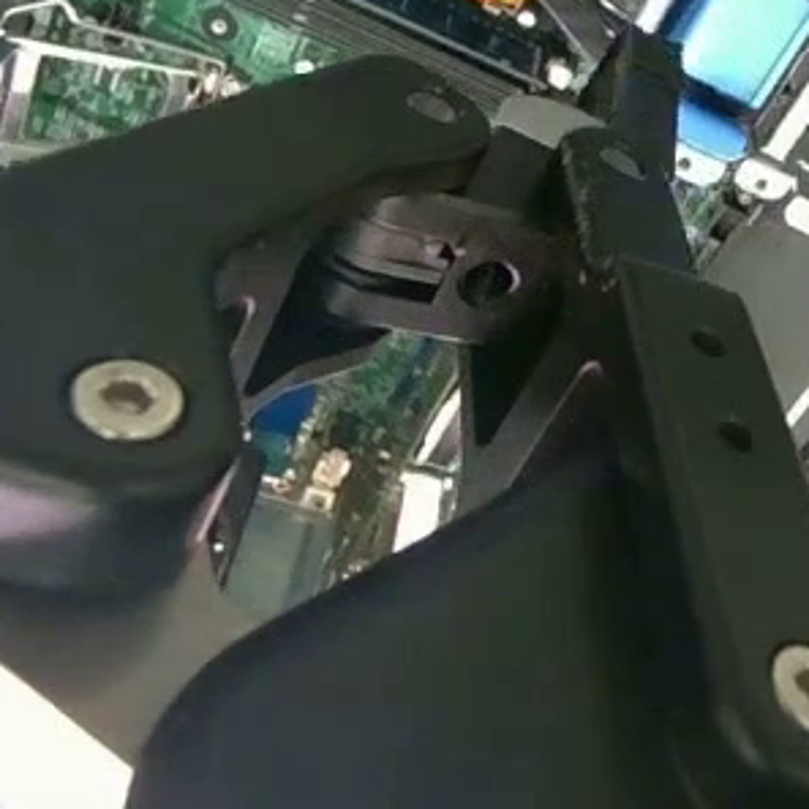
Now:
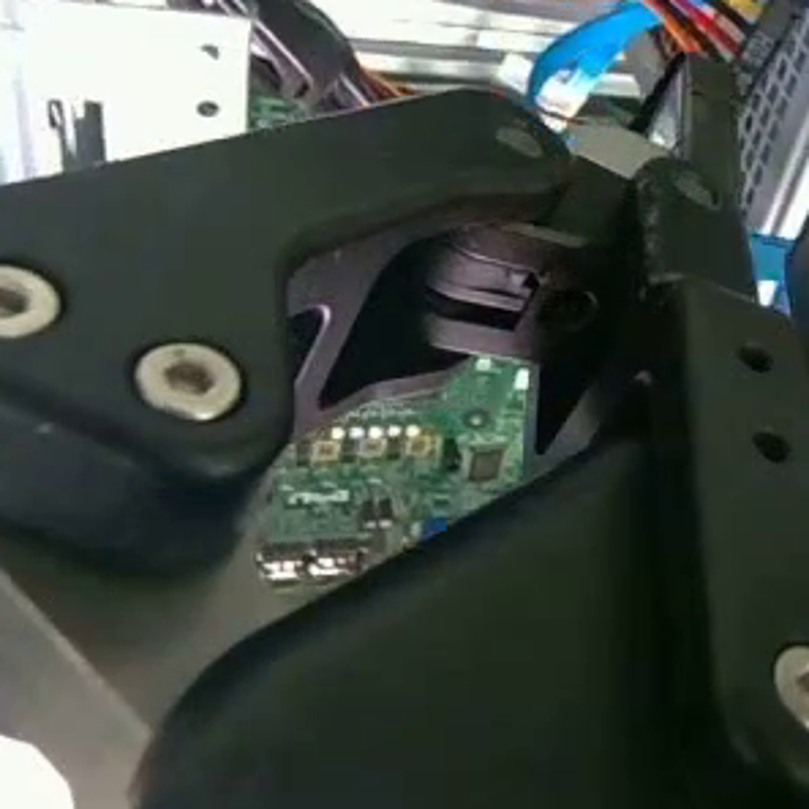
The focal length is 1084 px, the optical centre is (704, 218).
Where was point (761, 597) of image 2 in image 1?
on the gripper
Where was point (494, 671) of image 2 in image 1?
on the gripper
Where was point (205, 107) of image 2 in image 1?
out of view
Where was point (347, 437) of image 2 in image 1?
hidden
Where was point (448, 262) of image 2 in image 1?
moved
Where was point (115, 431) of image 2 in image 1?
on the gripper
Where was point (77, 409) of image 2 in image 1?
on the gripper
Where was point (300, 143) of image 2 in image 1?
on the gripper
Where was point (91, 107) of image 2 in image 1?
out of view
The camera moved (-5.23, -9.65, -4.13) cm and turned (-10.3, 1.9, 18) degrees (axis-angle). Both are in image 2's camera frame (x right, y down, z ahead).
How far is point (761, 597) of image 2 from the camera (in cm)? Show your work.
Match in image 1: it moves with the camera, so can't triangulate
Depth ≈ 6.9 cm
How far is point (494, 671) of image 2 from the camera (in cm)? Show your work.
Match in image 1: it moves with the camera, so can't triangulate
Depth ≈ 6.5 cm
